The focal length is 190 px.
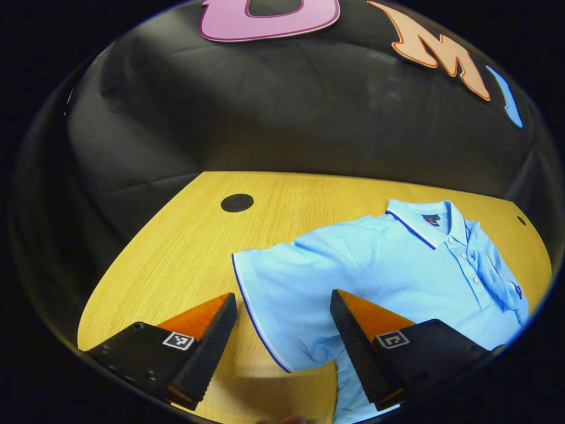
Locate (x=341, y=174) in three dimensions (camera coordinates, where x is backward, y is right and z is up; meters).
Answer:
(-0.371, 0.121, 0.089)

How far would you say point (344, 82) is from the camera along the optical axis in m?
0.244

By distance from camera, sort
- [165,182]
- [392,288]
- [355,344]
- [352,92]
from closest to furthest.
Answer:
1. [355,344]
2. [392,288]
3. [352,92]
4. [165,182]

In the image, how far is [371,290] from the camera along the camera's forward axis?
0.497ft

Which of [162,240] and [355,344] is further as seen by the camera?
[162,240]

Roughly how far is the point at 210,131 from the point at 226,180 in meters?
0.125

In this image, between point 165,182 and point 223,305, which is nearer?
point 223,305

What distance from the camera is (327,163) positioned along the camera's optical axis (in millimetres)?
358

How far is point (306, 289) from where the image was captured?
152 mm

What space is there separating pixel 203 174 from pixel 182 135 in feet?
0.365

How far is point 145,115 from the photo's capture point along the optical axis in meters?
0.276

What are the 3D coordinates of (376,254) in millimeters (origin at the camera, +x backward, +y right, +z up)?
(-188, 105, -54)

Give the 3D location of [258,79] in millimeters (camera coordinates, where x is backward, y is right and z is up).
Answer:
(-255, -45, 270)

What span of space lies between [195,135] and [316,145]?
0.250m

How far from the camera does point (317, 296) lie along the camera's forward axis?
0.147 meters

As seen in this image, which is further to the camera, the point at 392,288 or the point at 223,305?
the point at 392,288

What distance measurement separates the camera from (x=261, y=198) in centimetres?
28.2

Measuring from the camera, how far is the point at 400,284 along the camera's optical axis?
151mm

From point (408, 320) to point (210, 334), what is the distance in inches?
4.59

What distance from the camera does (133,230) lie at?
428 millimetres

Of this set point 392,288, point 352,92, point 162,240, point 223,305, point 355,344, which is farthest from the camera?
point 352,92

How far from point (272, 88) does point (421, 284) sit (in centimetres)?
39.5

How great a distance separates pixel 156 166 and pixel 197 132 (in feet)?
0.451
